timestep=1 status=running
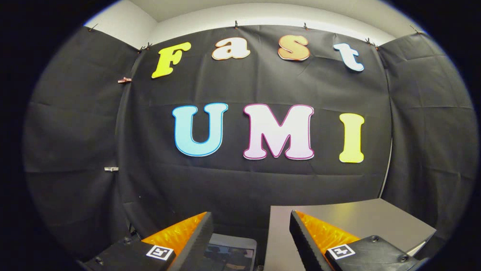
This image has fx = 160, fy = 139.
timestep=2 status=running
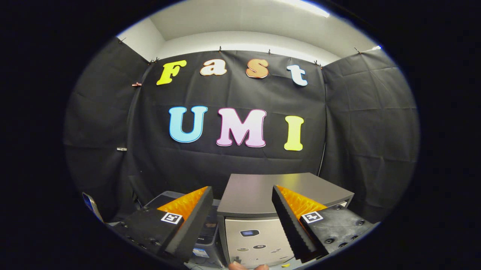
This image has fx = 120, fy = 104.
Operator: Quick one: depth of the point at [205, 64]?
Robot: Roughly 89.9 cm
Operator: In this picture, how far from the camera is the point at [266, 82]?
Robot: Roughly 93.9 cm
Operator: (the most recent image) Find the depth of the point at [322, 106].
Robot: Roughly 93.0 cm
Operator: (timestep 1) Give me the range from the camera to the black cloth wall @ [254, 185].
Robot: Roughly 77.3 cm
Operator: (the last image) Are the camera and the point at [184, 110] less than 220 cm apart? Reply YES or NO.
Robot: YES
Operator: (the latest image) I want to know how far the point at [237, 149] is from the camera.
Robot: Roughly 90.8 cm
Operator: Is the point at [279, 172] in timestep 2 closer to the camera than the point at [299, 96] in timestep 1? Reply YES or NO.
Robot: NO
